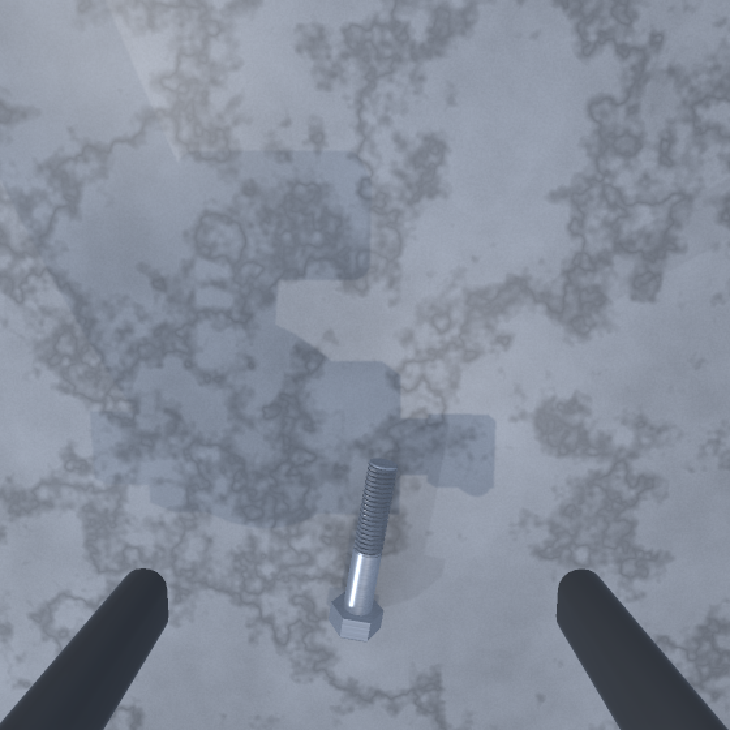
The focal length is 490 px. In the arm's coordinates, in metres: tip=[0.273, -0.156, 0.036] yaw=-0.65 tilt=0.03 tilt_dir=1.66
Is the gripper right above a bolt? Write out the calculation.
Bolt: pixel (373, 519)
Where the gripper would land: (365, 501)
Gap right in the picture ≈ 0.003 m
Gap up in the picture ≈ -0.005 m
Picture right, in the arm's axes = (cos(yaw), sin(yaw)) = (cos(-0.65), sin(-0.65)) = (0.796, -0.605)
Picture up, in the arm's axes = (-sin(yaw), cos(yaw)) = (0.605, 0.796)
Move = gap right × picture right + gap up × picture up = 0.003 × (0.796, -0.605) + (-0.005) × (0.605, 0.796) = (-0.001, -0.006) m
Goal = tip + move = (0.273, -0.156) + (-0.001, -0.006) = (0.272, -0.162) m
Length of the move = √((-0.001)² + (-0.006)²) = 0.006 m
Lined up (within 0.02 m)? 0.006 < 0.02, so yes
